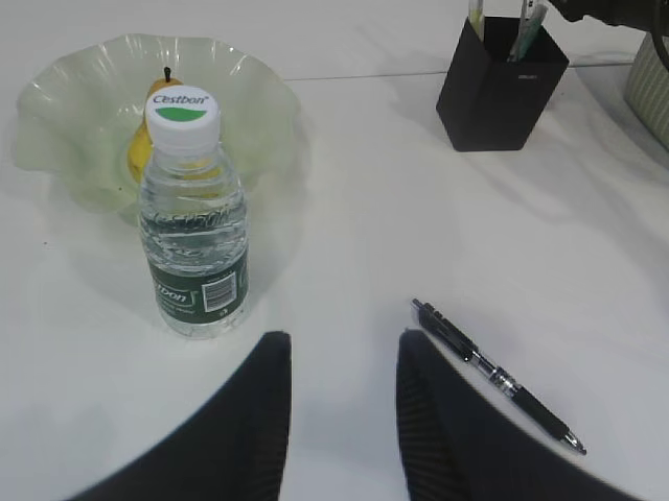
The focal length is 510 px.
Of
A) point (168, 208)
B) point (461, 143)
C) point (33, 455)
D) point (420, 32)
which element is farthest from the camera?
point (420, 32)

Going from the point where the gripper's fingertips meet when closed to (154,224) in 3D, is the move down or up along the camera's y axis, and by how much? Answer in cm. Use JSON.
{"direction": "up", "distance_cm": 3.6}

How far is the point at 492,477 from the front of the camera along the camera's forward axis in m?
0.065

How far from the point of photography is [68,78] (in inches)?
16.82

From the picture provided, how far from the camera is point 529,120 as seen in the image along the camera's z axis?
0.493 meters

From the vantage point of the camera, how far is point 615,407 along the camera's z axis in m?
0.358

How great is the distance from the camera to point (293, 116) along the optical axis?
43.2 cm

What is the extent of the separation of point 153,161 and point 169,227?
3.4cm

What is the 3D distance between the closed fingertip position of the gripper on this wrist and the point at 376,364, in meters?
0.244

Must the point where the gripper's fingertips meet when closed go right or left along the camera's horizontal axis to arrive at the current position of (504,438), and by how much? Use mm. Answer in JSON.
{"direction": "right", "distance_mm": 22}

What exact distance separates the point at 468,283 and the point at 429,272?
3.2cm

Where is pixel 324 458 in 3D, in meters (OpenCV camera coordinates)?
(-0.007, 0.136, 0.312)

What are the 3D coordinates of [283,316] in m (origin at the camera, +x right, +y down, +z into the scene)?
(-0.037, 0.060, 0.371)

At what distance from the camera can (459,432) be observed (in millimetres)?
77

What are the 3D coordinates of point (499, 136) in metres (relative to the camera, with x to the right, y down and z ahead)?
(0.159, -0.095, 0.502)

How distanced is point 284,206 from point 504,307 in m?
0.196

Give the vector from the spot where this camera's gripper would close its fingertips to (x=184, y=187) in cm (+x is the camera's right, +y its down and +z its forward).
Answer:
(-7.6, -5.4, 13.0)

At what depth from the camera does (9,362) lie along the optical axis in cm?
32.6

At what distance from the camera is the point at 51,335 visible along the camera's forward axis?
1.118 ft

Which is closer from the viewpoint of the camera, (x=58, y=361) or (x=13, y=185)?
(x=58, y=361)

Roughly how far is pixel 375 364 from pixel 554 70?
0.978 feet

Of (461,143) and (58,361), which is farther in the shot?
(461,143)

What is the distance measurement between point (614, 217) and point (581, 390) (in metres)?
0.191

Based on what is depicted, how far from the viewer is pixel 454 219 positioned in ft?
1.485

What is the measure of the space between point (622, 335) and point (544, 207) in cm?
13.3

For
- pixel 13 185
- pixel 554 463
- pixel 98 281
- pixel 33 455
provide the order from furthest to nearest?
1. pixel 13 185
2. pixel 98 281
3. pixel 33 455
4. pixel 554 463

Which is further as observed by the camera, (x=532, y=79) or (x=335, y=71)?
(x=335, y=71)
